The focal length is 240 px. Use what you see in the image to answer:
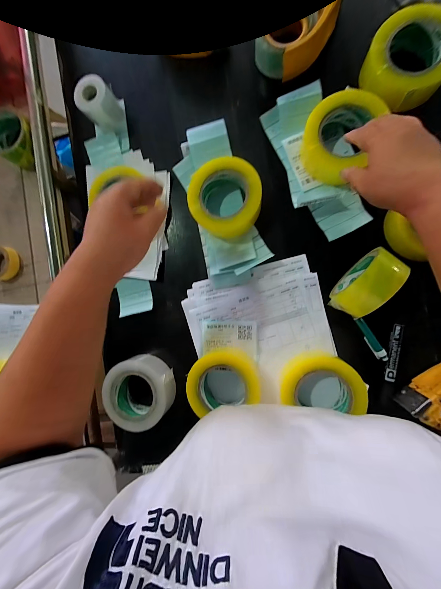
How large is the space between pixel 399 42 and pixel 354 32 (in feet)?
0.305

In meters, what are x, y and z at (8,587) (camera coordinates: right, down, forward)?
(-0.117, 0.162, 0.132)

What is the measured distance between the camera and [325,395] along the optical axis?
42.9 centimetres

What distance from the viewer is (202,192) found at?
16.97 inches

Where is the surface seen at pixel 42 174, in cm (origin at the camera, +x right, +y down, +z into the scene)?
(-34.8, -23.4, 46.4)

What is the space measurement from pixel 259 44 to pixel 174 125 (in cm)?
19.9

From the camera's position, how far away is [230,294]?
457 millimetres

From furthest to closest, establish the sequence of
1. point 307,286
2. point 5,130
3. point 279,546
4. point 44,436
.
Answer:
point 5,130 → point 307,286 → point 44,436 → point 279,546

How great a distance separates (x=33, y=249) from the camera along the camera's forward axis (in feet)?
1.679

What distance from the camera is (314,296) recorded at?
429 mm

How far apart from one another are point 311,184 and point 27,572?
543 millimetres

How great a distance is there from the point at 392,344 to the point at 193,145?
51.0 centimetres

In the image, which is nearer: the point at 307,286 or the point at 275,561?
the point at 275,561

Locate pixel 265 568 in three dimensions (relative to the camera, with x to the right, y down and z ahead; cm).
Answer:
(2.7, 16.8, 14.6)

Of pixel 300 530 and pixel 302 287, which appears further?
pixel 302 287

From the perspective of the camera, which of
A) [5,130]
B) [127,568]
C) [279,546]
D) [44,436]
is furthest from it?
[5,130]

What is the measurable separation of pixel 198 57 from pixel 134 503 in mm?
697

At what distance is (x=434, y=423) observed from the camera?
0.346 meters

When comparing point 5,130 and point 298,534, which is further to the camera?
point 5,130

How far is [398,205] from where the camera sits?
0.264 m

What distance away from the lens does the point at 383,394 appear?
0.406 m

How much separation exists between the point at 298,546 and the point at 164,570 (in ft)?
0.286

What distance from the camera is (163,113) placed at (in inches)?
19.23
